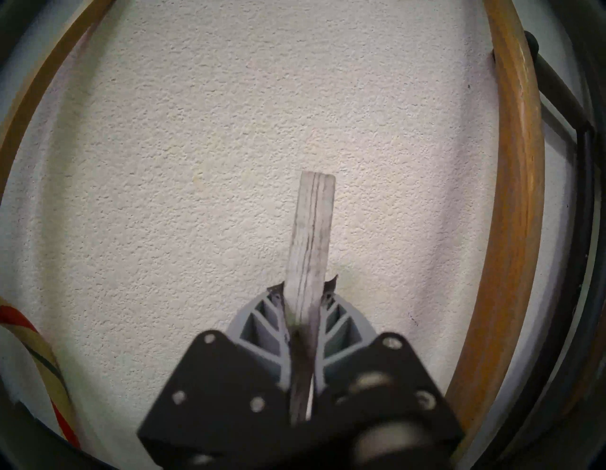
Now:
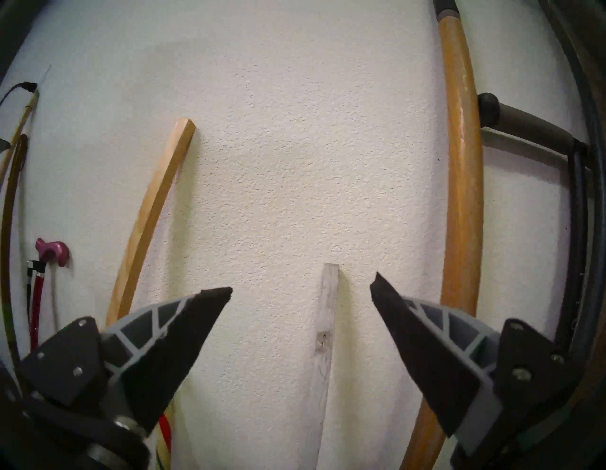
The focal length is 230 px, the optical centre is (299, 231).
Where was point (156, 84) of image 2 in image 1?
out of view
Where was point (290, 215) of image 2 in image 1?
[256, 115]
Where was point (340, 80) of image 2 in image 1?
out of view
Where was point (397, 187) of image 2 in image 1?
[420, 106]
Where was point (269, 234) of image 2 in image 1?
[216, 143]
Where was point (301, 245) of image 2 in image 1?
[271, 169]
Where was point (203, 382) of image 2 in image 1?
[105, 378]
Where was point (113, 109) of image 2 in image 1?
out of view
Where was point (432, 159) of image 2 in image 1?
[462, 84]
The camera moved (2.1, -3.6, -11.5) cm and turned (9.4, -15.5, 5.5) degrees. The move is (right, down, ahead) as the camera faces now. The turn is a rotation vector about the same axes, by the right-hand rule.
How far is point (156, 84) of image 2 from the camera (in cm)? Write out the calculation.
Match in image 1: out of view, so can't triangulate
Depth by eye ≈ 33.8 cm
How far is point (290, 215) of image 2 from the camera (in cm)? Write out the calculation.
Match in image 1: (256, 115)
Lens distortion: small
Without the rotation = (256, 115) rotated by (-9.4, 15.5, -5.5) degrees = (311, 162)
Parallax in y = 162 - 215 = -53 px
Pixels from centre = 162 - 231 = -69 px
Depth = (focal length × move down - pixels from centre × move ahead) / parallax = (230 × (-3.6) - (-69) × (-11.5)) / (-53) = (-828 - 793.5) / (-53) = -1621.5 / (-53) = 30.6 cm
